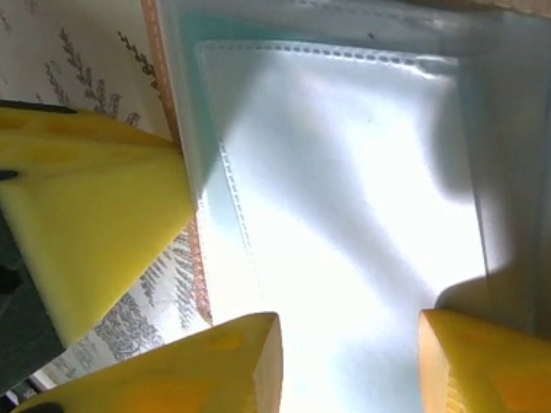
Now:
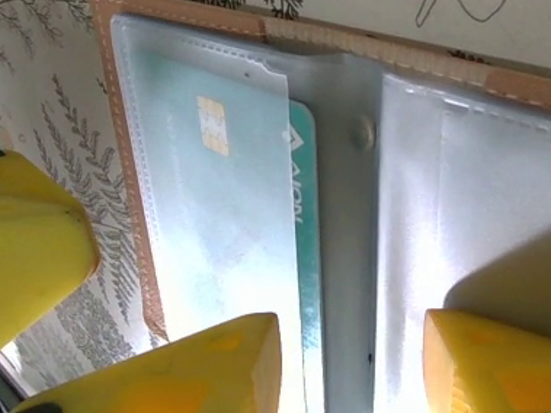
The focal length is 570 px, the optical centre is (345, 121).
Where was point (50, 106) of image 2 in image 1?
[56, 67]
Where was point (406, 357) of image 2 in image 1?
hidden
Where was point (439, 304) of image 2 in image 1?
moved
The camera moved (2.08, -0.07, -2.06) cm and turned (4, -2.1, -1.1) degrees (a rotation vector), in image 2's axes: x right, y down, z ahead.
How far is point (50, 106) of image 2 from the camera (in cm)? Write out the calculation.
Match in image 1: (56, 67)
Lens distortion: small
With the camera's turn undone = (56, 67) rotated by (-4, 2.1, 1.1) degrees = (84, 102)
Parallax in x = 84 − 50 = 34 px
Pixels from centre = 84 − 345 = -261 px
Depth = (focal length × move right − pixels from centre × move ahead) ÷ parallax = (570 × 2.08 − (-261) × (-2.06)) ÷ 34 = (1185.6 − 537.66) ÷ 34 = 647.94 ÷ 34 = 19.1 cm
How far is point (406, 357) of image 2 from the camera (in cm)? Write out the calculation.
Match in image 1: hidden, so can't triangulate
Depth by eye ≈ 10.4 cm
